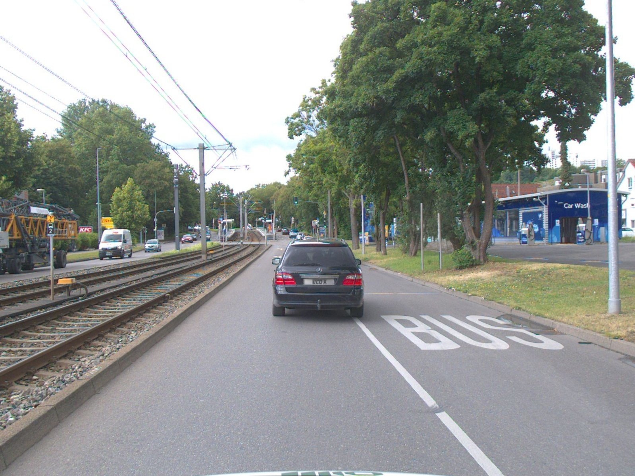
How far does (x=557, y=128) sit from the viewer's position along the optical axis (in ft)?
76.5

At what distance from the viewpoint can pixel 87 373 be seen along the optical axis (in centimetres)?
666

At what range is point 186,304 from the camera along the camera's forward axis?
45.2 feet

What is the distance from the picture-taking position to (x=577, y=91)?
71.9 feet

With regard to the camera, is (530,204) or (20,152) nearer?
(20,152)

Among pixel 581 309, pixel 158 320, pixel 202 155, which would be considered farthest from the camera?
pixel 202 155

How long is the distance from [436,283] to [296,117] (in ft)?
117

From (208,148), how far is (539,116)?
2322 centimetres

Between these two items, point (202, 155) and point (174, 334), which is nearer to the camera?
point (174, 334)

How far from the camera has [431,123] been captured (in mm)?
23652

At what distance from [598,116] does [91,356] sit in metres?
18.4

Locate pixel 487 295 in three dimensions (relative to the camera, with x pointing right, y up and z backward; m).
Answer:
(4.10, -1.32, -15.61)

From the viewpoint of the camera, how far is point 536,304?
1317 centimetres

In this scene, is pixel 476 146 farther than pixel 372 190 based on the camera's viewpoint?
No

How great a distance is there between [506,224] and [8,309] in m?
53.3

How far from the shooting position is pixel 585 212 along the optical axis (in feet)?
178

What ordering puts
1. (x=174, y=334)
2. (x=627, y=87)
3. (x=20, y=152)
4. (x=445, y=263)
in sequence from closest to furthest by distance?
(x=174, y=334) < (x=627, y=87) < (x=445, y=263) < (x=20, y=152)

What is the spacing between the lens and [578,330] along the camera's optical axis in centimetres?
1044

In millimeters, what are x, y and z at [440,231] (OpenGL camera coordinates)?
(4697, 219, -24654)

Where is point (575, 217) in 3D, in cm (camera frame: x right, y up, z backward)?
(2239, 169, -5632)

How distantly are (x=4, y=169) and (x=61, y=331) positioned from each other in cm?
2727

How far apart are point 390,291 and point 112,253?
40.6 metres

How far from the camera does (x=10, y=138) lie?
33.2 metres
